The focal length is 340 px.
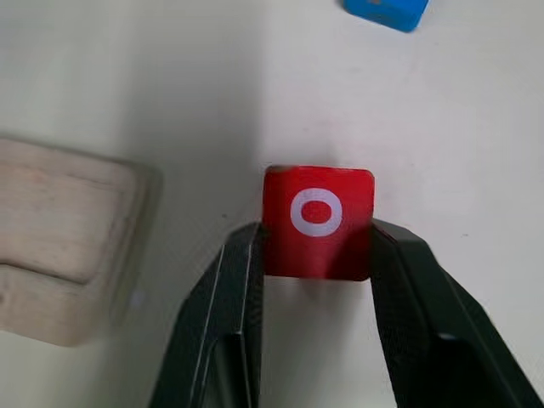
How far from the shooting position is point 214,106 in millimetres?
145

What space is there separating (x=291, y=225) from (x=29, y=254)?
0.107m

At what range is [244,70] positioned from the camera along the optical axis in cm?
14.9

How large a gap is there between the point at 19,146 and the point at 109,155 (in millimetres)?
37

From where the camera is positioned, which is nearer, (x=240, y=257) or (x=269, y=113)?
(x=240, y=257)

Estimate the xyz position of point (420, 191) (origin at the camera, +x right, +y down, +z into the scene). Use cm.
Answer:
(6.2, -0.5, 13.6)

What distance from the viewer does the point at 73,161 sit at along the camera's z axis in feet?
0.446

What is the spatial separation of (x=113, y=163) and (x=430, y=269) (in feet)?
0.400

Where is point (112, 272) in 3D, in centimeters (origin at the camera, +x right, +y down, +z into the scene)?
(-5.8, 2.6, 12.6)

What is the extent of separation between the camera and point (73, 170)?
135 millimetres

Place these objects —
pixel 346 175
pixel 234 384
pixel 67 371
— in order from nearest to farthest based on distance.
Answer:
pixel 234 384 → pixel 346 175 → pixel 67 371

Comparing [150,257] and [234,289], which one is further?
[150,257]

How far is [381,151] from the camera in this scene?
0.140m

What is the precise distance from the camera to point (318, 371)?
11.1 cm

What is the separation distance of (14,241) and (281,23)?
146mm

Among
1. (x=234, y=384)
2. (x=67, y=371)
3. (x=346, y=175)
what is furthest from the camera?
(x=67, y=371)

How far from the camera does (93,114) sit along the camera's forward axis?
0.144 metres

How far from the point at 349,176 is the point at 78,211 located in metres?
0.106

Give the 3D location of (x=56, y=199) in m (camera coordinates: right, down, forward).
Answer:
(-0.085, -0.001, 0.133)

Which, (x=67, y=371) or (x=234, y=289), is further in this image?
(x=67, y=371)

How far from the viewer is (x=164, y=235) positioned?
132mm

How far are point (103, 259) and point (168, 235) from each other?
0.085ft

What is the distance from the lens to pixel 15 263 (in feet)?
0.423
